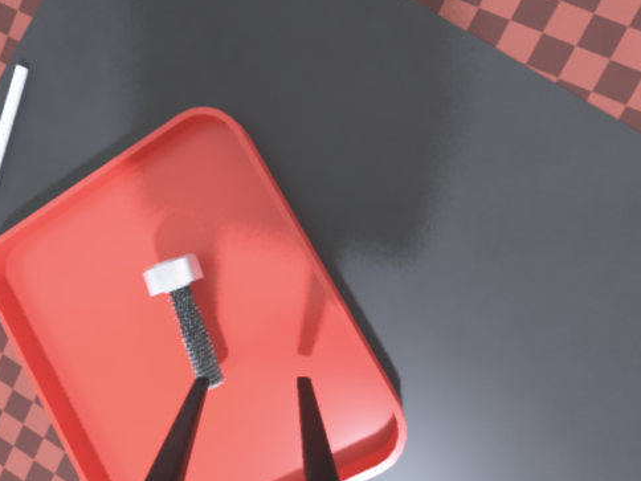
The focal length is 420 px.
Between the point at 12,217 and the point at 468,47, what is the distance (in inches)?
8.62

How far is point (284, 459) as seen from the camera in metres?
0.182

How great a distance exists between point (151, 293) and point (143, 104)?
8.7 centimetres

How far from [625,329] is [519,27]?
122 mm

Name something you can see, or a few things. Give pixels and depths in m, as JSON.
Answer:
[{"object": "bolt", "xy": [190, 322], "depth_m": 0.168}, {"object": "tray", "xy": [137, 355], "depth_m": 0.187}]

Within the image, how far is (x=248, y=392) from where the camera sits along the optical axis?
18.2 centimetres

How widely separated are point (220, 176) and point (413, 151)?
8.1 cm

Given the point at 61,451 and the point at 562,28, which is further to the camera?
the point at 61,451

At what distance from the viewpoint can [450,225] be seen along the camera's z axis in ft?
0.575

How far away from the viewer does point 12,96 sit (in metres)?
0.187

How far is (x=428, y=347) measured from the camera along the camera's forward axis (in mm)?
177

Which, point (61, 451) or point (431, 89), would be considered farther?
point (61, 451)

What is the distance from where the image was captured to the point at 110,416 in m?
0.189

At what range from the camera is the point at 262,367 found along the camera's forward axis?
0.181 metres

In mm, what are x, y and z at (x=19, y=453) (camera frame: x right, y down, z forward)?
(-150, 107, 199)

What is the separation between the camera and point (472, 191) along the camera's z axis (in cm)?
17.4

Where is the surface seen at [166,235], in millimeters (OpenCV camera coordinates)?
(-69, -2, 183)
